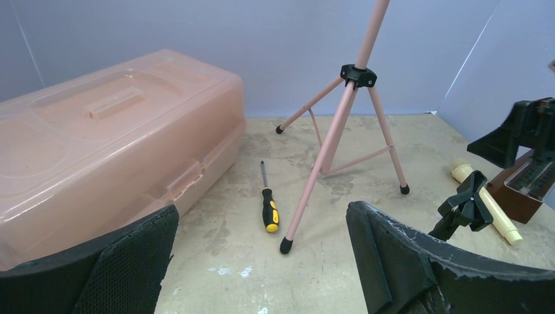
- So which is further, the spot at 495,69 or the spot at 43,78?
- The spot at 495,69
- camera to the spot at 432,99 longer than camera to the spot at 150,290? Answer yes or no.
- Yes
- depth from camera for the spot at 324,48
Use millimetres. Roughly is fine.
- 769 millimeters
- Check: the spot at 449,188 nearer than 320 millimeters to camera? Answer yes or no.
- No
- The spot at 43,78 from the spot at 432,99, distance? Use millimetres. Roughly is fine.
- 1149 millimeters
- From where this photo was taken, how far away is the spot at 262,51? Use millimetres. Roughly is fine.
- 728 millimeters
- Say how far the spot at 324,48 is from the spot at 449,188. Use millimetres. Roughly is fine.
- 487 millimeters
